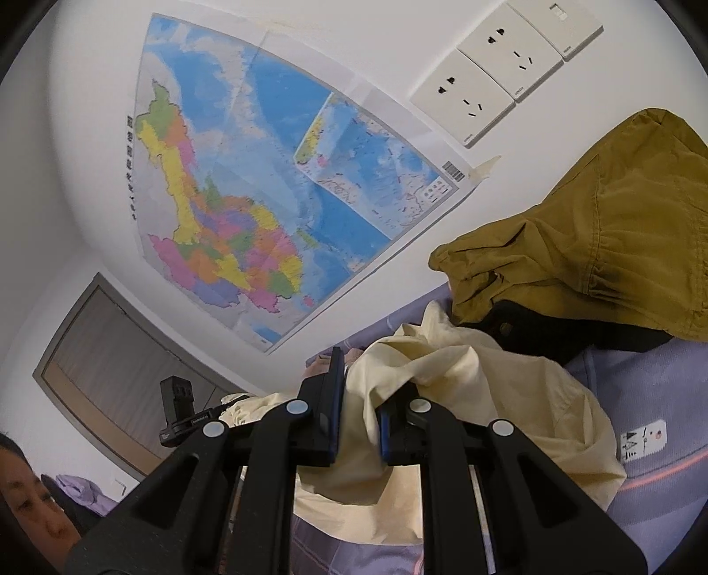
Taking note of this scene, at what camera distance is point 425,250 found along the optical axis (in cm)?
38.9

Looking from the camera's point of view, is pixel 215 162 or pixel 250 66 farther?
pixel 215 162

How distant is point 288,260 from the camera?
51.2cm

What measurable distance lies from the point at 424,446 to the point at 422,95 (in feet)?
1.025

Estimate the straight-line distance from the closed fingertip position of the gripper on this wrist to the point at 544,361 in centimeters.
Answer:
16.4

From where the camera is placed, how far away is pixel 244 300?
70.7 cm

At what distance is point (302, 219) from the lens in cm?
42.4

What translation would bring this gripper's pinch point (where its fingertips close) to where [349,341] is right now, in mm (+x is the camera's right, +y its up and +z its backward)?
(-16, -95, -512)

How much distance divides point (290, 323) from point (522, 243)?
592 millimetres

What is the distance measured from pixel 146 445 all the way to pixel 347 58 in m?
1.863

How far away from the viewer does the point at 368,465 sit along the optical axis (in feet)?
0.271

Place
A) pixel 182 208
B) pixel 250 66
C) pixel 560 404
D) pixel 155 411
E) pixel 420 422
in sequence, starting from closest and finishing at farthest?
1. pixel 420 422
2. pixel 560 404
3. pixel 250 66
4. pixel 182 208
5. pixel 155 411

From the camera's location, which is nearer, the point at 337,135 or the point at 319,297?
the point at 337,135

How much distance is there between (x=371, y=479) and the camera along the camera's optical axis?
0.275 ft

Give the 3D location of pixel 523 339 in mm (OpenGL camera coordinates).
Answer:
(161, -51, -223)

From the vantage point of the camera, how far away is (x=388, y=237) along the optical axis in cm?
39.6

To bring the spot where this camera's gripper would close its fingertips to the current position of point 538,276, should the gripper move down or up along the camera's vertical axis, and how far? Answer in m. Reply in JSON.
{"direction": "up", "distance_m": 0.046}

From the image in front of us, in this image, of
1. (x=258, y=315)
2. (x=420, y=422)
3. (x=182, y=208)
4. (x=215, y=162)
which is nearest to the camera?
(x=420, y=422)

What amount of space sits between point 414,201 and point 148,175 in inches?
23.26

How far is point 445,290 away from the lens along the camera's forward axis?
41.2 cm

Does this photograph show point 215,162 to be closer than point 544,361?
No

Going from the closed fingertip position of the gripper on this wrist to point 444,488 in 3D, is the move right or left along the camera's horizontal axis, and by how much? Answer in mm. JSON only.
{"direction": "right", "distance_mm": 19}

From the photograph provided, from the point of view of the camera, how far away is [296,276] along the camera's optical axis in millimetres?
541

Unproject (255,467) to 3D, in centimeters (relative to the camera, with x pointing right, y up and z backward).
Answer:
(-2.5, -4.5, -5.3)

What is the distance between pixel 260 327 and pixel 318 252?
17.40 inches

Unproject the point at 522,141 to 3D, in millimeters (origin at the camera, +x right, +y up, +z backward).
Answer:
(188, 162, -231)

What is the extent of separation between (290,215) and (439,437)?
16.32 inches
